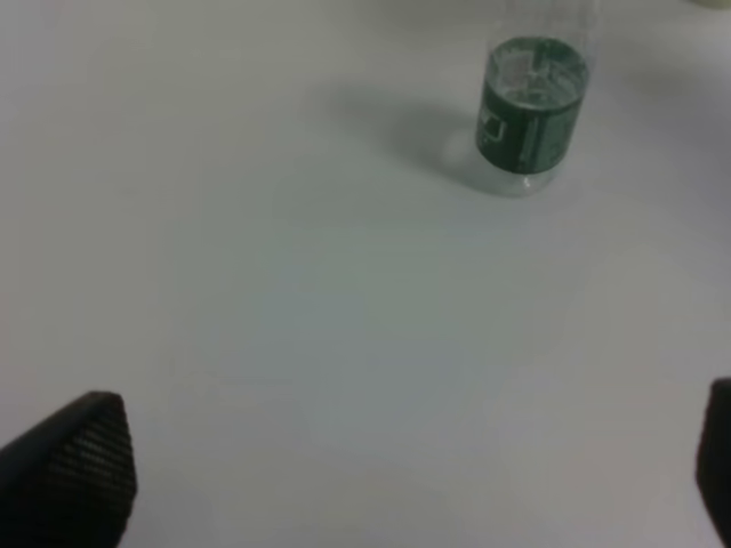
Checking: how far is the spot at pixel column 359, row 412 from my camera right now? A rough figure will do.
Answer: 13 in
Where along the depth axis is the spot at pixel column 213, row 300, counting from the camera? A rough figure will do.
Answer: 15 in
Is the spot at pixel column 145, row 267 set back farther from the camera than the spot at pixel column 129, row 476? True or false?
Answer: True
